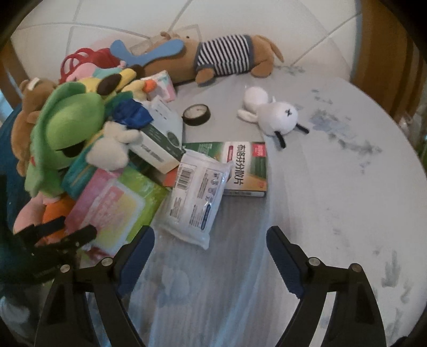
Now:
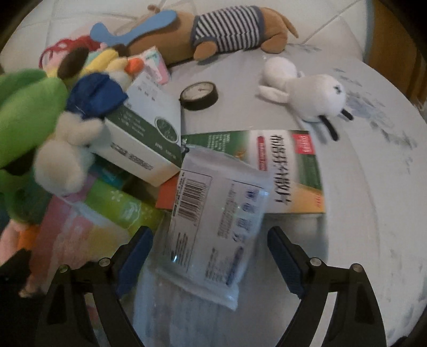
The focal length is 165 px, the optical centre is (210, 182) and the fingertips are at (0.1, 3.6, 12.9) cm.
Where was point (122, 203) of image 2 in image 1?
[142, 181]
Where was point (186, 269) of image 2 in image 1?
[178, 219]
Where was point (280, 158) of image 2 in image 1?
[241, 159]
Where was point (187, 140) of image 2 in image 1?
[185, 146]
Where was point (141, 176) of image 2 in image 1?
[156, 166]
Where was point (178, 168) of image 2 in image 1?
[179, 162]
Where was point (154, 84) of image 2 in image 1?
[166, 107]
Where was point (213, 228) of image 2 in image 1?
[195, 193]
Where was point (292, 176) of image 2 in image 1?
[246, 169]
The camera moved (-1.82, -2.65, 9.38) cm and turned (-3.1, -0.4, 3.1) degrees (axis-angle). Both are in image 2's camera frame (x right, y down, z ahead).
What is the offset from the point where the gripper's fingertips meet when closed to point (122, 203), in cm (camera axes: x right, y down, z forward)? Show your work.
In image 1: (142, 181)
Lens distortion: too large to triangulate
Estimated depth ≈ 13.0 cm
Right of the camera ≈ -7.8 cm
Down from the camera ≈ 1.9 cm
From the fingertips = (right, down, depth) - fingertips = (-7.8, 1.9, 13.0) - (0.1, 3.6, 12.9) = (-7.9, -1.7, 0.1) cm
Is that point where the fingertips would close? no
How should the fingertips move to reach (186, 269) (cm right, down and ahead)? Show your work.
In image 1: (178, 219)
Lens distortion: too large to triangulate
Estimated depth ≈ 11.3 cm
Right of the camera ≈ -1.9 cm
Down from the camera ≈ 6.7 cm
From the fingertips = (right, down, depth) - fingertips = (-1.9, 6.7, 11.3) - (0.1, 3.6, 12.9) = (-2.0, 3.1, -1.6) cm
Is that point where the fingertips would close? no
